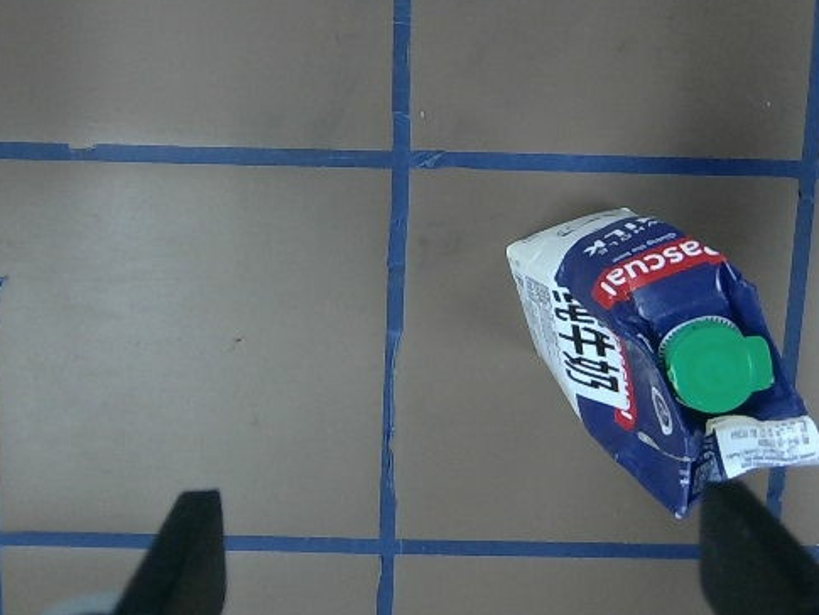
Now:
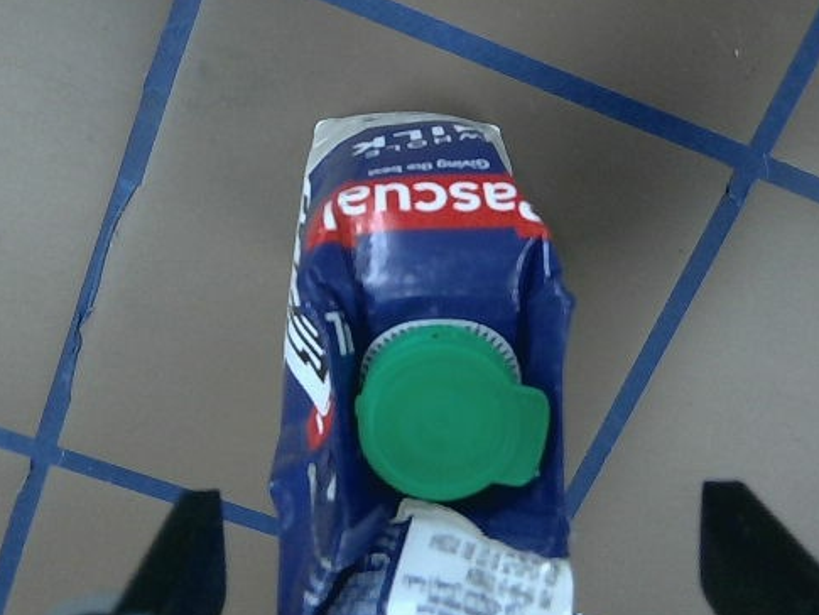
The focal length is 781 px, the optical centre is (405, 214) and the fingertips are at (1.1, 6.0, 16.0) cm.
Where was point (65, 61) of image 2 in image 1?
[331, 268]
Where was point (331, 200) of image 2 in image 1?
[603, 281]
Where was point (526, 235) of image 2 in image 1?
[715, 263]
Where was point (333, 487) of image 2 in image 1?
[670, 424]
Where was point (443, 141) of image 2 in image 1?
[639, 230]
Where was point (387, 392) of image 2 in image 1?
[683, 364]
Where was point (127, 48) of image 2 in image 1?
[369, 245]
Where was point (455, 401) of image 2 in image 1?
[718, 355]
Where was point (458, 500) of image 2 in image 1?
[738, 407]
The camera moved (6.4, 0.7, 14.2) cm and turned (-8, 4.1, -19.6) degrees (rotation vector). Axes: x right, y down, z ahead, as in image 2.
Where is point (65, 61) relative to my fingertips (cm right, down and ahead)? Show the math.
Match in image 1: (331, 268)
Lens distortion: small
With the camera's turn undone = (331, 268) rotated by (8, -4.1, 19.6) degrees = (279, 123)
Disparity in x = 279 - 65 = 214 px
Pixels from centre = 279 - 405 = -126 px
Depth = (focal length * move right - pixels from centre * move ahead) / disparity = (781 * 6.4 - (-126) * 14.2) / 214 = (4998.4 - (-1789.2)) / 214 = 6787.6 / 214 = 31.7 cm
Right of the camera = (x - centre x) * depth / focal length = (65 - 405) * 31.7 / 781 = -13.8 cm
Down from the camera = (y - centre y) * depth / focal length = (61 - 214) * 31.7 / 781 = -6.2 cm
From the fingertips = (right, down, depth) - fingertips = (-13.8, -6.2, 31.7) - (1.1, 6.0, 16.0) = (-14.9, -12.2, 15.7) cm
Would closing now pinch that exact spot? no
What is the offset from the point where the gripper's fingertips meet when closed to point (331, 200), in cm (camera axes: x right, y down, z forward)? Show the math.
Match in image 1: (603, 281)
Lens distortion: small
With the camera's turn undone = (603, 281) rotated by (8, -4.1, 19.6) degrees = (529, 225)
Disparity in x = 529 - 331 = 198 px
Pixels from centre = 529 - 405 = 124 px
Depth = (focal length * move right - pixels from centre * move ahead) / disparity = (781 * 6.4 - 124 * 14.2) / 198 = (4998.4 - 1760.8) / 198 = 3237.6 / 198 = 16.4 cm
Right of the camera = (x - centre x) * depth / focal length = (331 - 405) * 16.4 / 781 = -1.6 cm
Down from the camera = (y - centre y) * depth / focal length = (200 - 214) * 16.4 / 781 = -0.3 cm
From the fingertips = (right, down, depth) - fingertips = (-1.6, -0.3, 16.4) - (1.1, 6.0, 16.0) = (-2.7, -6.3, 0.4) cm
Would closing now pinch that exact spot? no
